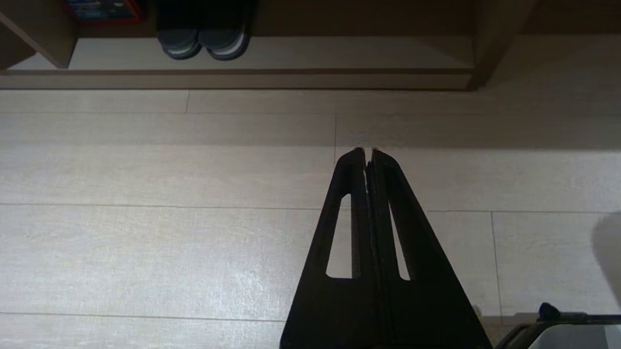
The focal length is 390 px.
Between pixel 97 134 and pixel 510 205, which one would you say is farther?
pixel 97 134

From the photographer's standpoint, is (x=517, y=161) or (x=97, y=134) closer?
(x=517, y=161)

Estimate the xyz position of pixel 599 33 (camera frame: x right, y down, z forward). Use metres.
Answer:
(0.604, -0.295, 0.783)

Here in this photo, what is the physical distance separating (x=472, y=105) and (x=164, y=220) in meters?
0.63

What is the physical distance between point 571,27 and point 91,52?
97.9 centimetres

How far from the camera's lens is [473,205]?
2.298 feet

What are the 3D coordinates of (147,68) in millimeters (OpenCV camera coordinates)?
(-311, -203, 771)

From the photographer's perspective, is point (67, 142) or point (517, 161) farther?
point (67, 142)

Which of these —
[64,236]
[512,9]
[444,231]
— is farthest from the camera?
[64,236]

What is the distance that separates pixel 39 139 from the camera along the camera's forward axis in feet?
2.71

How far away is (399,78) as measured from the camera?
29.52 inches

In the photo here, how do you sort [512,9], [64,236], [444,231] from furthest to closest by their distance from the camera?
[64,236]
[444,231]
[512,9]

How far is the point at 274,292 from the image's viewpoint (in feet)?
2.24

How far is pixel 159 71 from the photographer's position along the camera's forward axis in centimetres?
77.1

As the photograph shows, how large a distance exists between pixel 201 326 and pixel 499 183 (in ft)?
1.93

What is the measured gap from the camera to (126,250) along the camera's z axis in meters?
0.73

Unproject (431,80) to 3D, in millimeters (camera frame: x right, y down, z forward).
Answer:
(235, -181, 747)

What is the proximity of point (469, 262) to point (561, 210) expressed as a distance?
0.20 meters

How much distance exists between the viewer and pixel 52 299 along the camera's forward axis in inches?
28.23

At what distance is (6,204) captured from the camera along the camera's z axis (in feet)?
2.58

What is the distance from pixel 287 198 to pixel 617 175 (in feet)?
2.01

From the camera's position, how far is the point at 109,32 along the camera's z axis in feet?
2.62

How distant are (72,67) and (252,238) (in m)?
0.49
